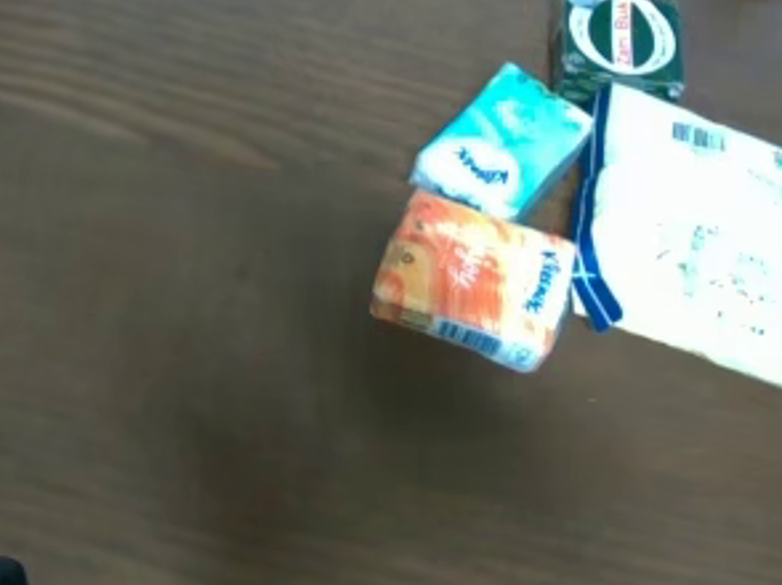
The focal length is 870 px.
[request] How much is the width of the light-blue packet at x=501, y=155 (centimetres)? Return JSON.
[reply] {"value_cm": 5.0}
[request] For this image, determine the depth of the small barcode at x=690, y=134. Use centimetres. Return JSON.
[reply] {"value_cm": 38.3}
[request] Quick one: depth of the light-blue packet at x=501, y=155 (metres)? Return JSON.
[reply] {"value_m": 0.370}
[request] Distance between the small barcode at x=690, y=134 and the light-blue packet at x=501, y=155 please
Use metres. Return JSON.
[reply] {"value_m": 0.086}
